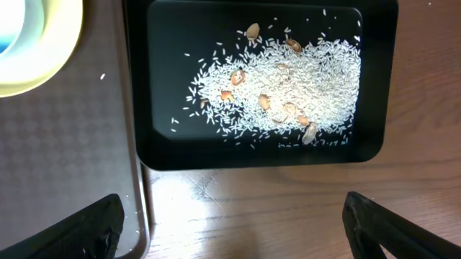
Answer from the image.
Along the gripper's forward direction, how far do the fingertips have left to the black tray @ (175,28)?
Roughly 0.204 meters.
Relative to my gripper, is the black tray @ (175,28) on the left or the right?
Left, no doubt.
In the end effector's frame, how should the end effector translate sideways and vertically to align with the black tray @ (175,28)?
Go 0.059 meters to the left and 0.065 meters up.
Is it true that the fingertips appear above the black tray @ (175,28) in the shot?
No.
